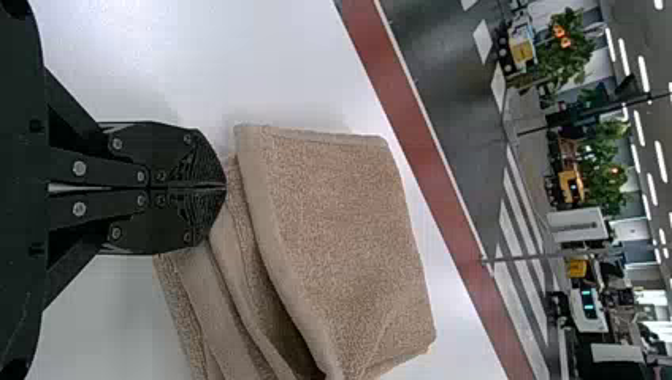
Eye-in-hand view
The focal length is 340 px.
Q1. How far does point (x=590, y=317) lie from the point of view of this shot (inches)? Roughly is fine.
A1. It's about 222 in away.

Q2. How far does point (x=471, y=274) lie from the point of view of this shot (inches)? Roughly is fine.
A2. It's about 110 in away.

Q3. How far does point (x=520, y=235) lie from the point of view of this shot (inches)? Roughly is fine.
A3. It's about 179 in away.

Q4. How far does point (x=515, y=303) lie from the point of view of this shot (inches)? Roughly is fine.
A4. It's about 144 in away.

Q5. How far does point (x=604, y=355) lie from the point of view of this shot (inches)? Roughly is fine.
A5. It's about 223 in away.

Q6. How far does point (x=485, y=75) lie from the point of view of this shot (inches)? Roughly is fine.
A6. It's about 198 in away.

